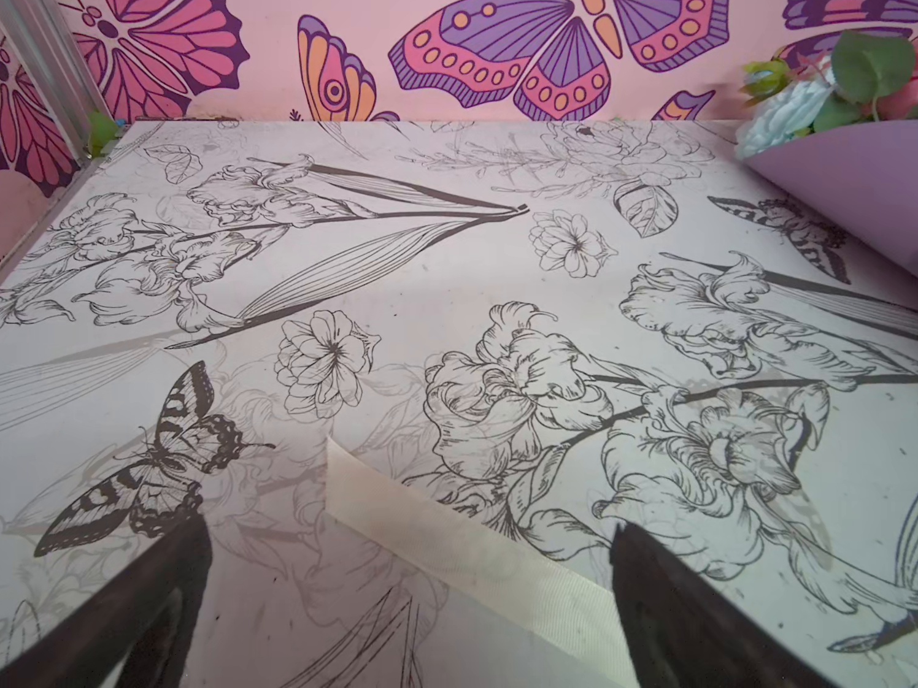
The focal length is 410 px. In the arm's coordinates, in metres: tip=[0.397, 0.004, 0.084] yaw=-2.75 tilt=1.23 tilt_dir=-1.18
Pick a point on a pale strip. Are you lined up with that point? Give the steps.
Pale strip: pixel (529, 589)
Spot straight below the gripper: (402, 618)
Error right in the picture ≈ 0.047 m
Error up in the picture ≈ 0.007 m
Picture right, in the arm's axes = (cos(yaw), sin(yaw)) = (cos(-2.75), sin(-2.75)) = (-0.924, -0.382)
Picture up, in the arm's axes = (-sin(yaw), cos(yaw)) = (0.382, -0.924)
Move = error right · picture right + error up · picture up = 0.047 · (-0.924, -0.382) + 0.007 · (0.382, -0.924) = (-0.041, -0.024) m
New position = tip + move = (0.397, 0.004) + (-0.041, -0.024) = (0.356, -0.020) m
Length of the move = √((-0.041)² + (-0.024)²) = 0.048 m
Lined up (within 0.02 m)? 0.048 ≥ 0.02, so no
